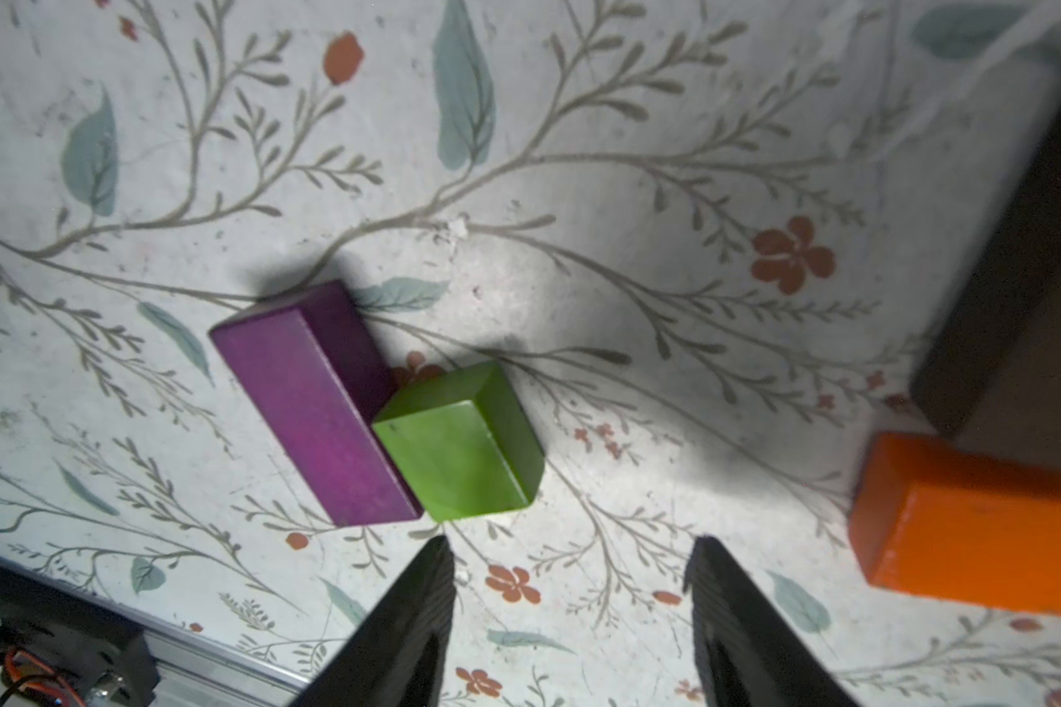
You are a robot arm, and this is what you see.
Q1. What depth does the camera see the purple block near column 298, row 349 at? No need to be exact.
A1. Around 9 cm.

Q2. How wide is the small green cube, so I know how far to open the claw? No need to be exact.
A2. Around 3 cm.

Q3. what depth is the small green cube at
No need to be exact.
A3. Around 9 cm.

